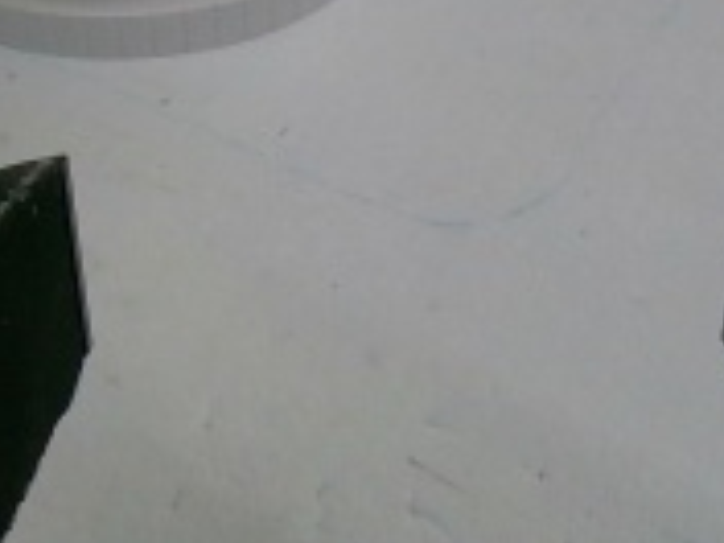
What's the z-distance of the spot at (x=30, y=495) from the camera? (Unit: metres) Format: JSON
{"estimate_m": 0.17}
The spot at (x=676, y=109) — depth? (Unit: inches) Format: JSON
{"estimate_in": 11}
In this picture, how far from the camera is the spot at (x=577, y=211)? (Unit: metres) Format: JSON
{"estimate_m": 0.24}
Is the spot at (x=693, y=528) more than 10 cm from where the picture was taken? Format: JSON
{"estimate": true}
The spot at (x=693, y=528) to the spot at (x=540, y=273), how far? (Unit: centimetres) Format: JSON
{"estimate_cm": 7}
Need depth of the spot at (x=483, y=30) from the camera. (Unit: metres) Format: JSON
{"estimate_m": 0.30}
